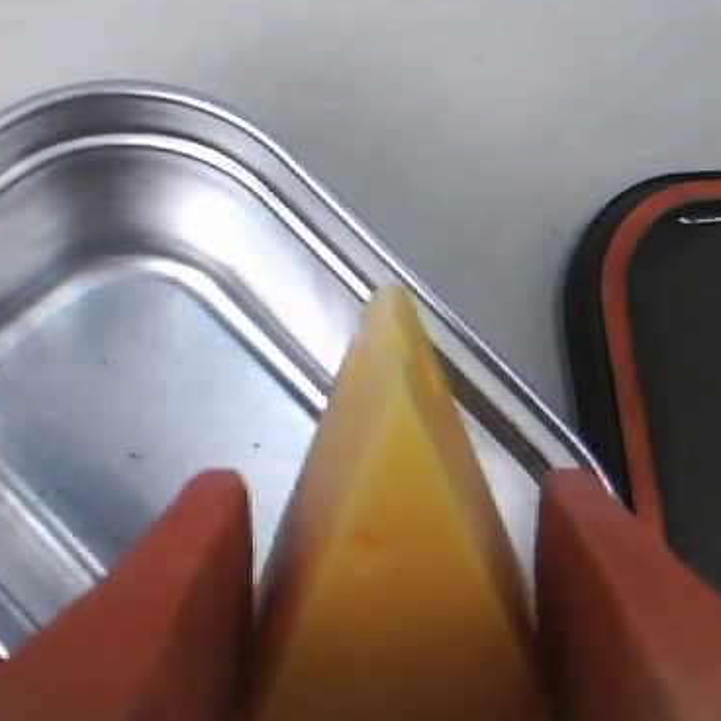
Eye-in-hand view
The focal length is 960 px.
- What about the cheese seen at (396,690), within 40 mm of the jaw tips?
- yep
